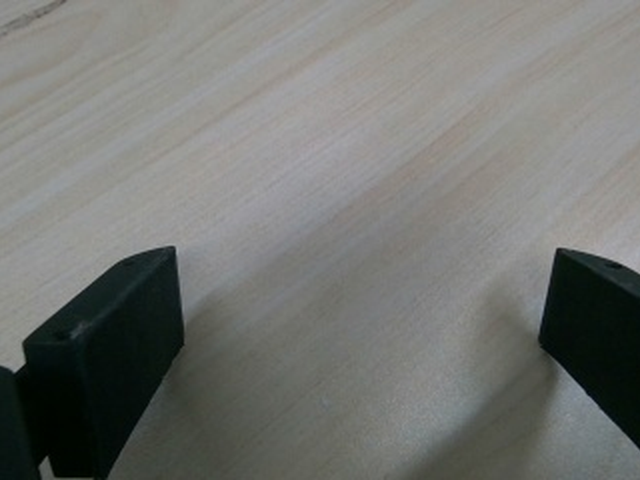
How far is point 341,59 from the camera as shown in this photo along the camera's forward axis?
137 mm

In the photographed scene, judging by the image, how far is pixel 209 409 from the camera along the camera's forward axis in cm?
9.7

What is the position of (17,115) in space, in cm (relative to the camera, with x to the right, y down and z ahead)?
(-9.0, -3.7, 12.9)

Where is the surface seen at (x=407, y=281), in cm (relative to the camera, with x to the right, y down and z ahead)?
(2.2, 1.0, 10.9)

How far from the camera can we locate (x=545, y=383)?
0.099 metres

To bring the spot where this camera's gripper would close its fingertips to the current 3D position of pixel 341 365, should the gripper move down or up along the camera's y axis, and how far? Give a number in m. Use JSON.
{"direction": "down", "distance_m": 0.022}

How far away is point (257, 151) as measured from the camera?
12.4cm

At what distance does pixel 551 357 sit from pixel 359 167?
68 mm

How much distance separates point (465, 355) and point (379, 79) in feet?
0.279

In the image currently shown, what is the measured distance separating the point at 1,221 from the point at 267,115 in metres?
0.078

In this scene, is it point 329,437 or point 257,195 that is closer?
point 329,437

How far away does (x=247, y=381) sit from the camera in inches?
3.92

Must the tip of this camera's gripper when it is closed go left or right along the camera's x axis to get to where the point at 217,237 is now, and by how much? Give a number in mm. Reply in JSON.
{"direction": "left", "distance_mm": 38}

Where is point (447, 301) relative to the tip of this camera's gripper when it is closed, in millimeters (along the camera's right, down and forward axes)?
(21, 7, -7)

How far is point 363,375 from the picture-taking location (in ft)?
0.328

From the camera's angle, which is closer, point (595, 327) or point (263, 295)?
point (595, 327)

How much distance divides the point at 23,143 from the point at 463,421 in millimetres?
139

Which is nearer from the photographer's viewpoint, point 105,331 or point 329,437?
point 105,331

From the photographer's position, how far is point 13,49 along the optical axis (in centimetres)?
13.9

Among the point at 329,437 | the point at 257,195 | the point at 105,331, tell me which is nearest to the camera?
the point at 105,331

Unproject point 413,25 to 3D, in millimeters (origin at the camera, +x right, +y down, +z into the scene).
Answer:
(31, -71, 143)

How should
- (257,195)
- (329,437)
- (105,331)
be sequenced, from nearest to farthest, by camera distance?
(105,331) → (329,437) → (257,195)

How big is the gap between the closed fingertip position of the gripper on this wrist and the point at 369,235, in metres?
0.009

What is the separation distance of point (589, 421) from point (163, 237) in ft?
0.363

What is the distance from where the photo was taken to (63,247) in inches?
4.44

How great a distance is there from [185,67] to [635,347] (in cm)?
13.4

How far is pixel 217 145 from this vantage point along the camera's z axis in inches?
4.91
